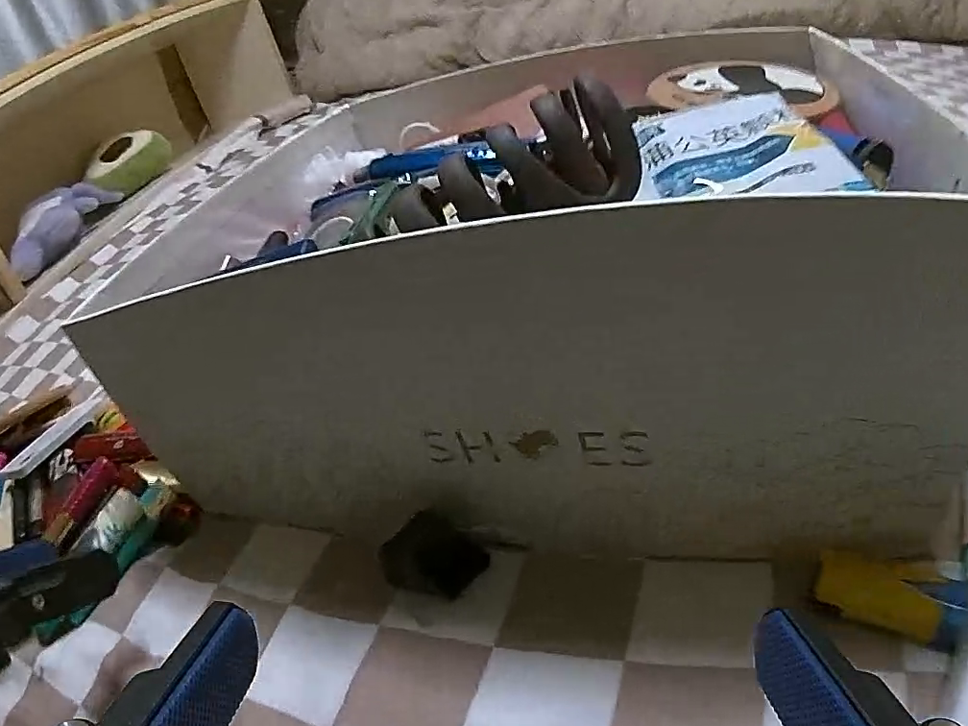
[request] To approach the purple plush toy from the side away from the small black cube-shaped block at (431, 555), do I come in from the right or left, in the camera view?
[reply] left
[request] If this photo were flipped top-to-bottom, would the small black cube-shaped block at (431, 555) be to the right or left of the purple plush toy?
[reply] right
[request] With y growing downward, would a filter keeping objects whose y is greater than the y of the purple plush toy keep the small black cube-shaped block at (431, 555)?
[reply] yes
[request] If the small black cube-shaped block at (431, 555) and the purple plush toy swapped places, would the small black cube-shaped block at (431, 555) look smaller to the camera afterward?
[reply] yes
